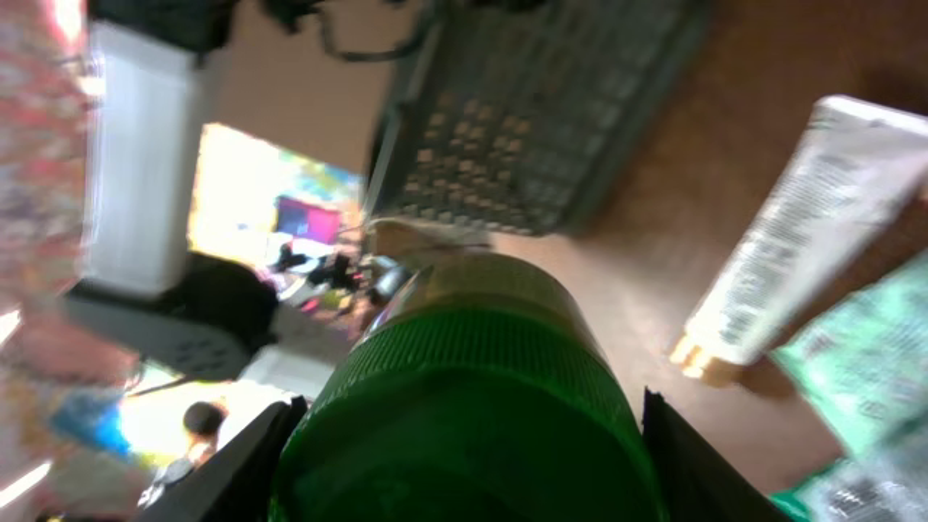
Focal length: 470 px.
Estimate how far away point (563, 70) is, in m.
0.484
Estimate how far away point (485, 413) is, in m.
0.074
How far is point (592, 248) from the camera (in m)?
0.592
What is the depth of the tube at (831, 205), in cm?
30.1
